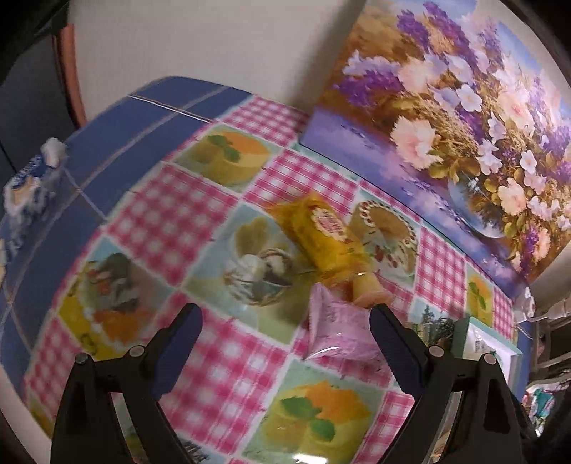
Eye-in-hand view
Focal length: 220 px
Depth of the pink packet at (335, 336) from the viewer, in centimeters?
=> 15.4 centimeters
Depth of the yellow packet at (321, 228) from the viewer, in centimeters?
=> 19.9 centimeters
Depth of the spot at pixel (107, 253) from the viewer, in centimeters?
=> 18.8 centimeters
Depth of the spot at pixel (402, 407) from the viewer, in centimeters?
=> 17.6 centimeters
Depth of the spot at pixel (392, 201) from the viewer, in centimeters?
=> 31.3 centimeters
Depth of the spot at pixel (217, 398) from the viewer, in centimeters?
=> 15.5 centimeters
